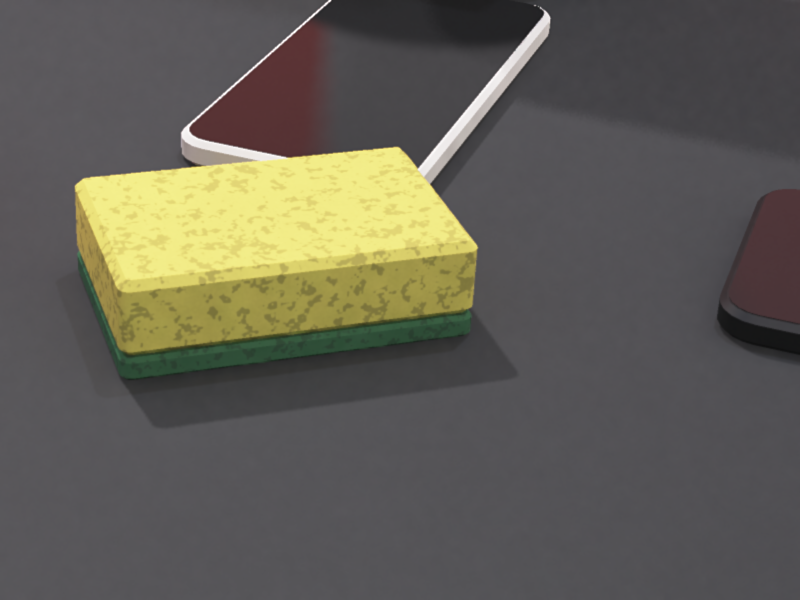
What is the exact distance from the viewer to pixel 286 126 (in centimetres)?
52.5

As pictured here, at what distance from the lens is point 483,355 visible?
440 mm

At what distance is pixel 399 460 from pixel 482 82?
189 mm

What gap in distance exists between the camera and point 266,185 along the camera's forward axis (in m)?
0.454

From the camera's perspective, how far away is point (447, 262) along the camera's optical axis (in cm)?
43.4

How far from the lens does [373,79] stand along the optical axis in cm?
55.7

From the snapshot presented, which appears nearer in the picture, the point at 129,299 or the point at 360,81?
the point at 129,299

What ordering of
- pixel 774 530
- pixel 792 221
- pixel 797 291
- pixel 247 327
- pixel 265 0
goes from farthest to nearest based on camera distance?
pixel 265 0, pixel 792 221, pixel 797 291, pixel 247 327, pixel 774 530

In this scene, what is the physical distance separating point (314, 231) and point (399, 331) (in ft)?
0.102

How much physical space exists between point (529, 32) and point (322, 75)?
7.8 centimetres

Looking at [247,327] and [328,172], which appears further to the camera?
[328,172]

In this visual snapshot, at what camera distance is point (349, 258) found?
1.398ft

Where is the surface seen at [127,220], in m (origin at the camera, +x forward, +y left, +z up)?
(0.435, 0.064, 0.019)

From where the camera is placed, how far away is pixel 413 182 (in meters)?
0.460

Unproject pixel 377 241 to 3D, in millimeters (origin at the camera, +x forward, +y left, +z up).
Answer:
(432, 5, 14)

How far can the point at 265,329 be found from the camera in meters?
0.427

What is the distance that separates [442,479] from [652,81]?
0.232 m
